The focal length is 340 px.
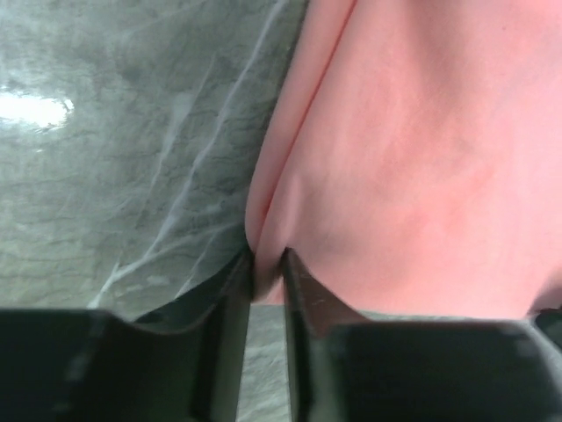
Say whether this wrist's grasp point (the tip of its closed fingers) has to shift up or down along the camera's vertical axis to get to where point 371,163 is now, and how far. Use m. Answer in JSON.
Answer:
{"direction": "up", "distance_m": 0.036}

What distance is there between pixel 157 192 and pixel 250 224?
0.04 m

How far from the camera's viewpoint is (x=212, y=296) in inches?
3.54

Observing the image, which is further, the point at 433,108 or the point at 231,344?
the point at 433,108

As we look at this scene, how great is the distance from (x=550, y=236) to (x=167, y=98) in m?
0.21

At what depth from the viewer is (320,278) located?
6.10 inches

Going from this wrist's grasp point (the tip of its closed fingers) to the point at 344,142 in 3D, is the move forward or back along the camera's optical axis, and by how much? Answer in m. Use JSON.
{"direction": "back", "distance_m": 0.027}

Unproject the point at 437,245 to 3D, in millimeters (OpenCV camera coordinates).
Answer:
(75, 15, 163)

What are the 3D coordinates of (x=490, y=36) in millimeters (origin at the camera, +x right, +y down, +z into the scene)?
(73, -61, 118)

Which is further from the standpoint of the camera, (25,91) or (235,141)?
(235,141)

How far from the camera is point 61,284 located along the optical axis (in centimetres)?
12.9

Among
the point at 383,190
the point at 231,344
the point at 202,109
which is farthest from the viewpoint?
the point at 383,190

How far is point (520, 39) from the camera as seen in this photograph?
0.402 feet

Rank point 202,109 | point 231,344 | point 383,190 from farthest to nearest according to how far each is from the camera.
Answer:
point 383,190 > point 202,109 > point 231,344

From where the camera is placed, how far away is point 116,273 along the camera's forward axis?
0.13 m

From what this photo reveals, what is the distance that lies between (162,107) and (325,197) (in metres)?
0.07

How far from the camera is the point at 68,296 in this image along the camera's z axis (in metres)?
0.13

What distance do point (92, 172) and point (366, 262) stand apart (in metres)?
0.12

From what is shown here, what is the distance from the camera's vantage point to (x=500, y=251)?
181 mm

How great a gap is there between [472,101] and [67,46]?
5.34 inches

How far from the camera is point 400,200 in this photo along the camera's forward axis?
143mm

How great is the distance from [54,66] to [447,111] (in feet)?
0.42

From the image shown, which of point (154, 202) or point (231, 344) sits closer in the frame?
point (231, 344)

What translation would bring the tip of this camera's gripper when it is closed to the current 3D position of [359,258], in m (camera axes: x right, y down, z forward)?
(0.042, 0.002, 0.005)

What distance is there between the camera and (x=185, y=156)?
119mm

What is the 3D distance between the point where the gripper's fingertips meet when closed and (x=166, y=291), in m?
0.05

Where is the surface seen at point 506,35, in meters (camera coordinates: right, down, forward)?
(0.080, -0.063, 0.120)
